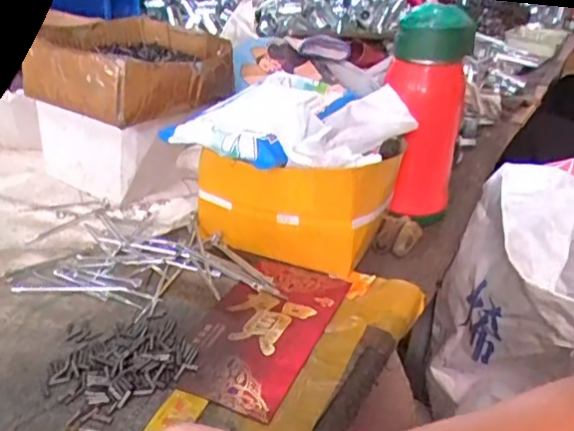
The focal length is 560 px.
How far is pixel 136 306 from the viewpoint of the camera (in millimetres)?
439

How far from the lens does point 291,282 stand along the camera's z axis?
46.7 cm

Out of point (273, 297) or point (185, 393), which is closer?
point (185, 393)

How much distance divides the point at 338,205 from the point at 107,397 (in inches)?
8.76

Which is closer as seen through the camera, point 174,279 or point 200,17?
point 174,279

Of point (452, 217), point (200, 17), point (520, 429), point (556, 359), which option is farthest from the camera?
point (200, 17)

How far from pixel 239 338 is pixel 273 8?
0.682 m

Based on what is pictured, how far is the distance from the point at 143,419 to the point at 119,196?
0.287m

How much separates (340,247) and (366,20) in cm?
57.1

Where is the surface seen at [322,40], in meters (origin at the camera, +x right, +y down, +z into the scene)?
(0.044, -0.220, 0.709)

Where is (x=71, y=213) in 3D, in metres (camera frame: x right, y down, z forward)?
(-0.209, -0.002, 0.547)

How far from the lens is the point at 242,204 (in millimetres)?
486

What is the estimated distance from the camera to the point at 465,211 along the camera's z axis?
62.6cm

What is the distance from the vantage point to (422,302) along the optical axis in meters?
0.477

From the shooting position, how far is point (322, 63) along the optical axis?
73.4 centimetres

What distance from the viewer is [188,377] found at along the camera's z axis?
0.377 metres

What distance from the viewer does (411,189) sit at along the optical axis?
22.94 inches

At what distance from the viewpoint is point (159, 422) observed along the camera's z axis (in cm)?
34.1

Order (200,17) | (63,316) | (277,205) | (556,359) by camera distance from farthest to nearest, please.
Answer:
(200,17)
(556,359)
(277,205)
(63,316)

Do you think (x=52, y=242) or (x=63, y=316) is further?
(x=52, y=242)

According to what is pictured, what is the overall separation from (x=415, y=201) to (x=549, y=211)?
14.1 centimetres

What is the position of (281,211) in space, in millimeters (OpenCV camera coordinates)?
(-5, -4, 473)

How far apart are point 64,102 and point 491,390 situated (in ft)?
1.893
